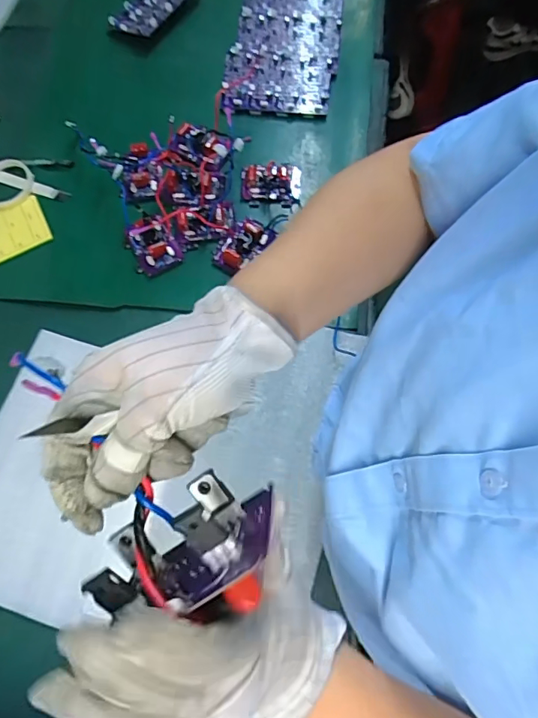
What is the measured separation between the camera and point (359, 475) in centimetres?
34.8

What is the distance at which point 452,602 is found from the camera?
0.807 feet

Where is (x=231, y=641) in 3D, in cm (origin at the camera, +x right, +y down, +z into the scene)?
(-1.7, 12.2, 23.4)

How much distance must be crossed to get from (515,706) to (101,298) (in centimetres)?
69.1

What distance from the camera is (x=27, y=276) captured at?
0.78 metres

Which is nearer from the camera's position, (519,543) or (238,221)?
(519,543)

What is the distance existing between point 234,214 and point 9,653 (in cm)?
66.0

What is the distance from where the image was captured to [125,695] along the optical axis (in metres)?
0.22

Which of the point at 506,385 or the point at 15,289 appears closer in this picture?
the point at 506,385

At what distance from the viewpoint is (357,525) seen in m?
0.35

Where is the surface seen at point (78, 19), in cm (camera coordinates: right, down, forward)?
(-37.7, -67.2, 93.4)

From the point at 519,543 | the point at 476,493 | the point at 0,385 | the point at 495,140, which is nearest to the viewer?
the point at 519,543

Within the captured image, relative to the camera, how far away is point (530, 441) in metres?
0.23

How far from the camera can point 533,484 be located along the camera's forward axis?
0.22 metres

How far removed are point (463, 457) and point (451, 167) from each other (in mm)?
171

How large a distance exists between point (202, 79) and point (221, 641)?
1043 millimetres

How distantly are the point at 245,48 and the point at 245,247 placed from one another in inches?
16.67

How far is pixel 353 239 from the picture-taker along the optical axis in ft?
1.03

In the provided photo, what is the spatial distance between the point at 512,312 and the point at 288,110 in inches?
30.23

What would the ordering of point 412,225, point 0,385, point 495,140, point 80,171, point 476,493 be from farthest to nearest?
1. point 80,171
2. point 0,385
3. point 412,225
4. point 495,140
5. point 476,493

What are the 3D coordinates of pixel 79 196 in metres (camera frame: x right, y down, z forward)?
(-0.324, -0.280, 0.839)

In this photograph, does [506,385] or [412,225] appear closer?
[506,385]

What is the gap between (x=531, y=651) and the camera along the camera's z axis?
8.52 inches
